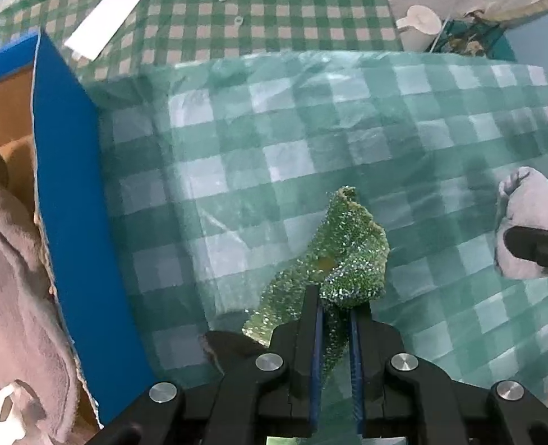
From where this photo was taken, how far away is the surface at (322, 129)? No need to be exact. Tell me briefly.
27 cm, roughly.
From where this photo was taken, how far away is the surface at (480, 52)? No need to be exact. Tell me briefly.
102 cm, roughly.
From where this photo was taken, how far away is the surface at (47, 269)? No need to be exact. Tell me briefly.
13 cm, roughly.
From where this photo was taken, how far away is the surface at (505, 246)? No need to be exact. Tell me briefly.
16 cm, roughly.
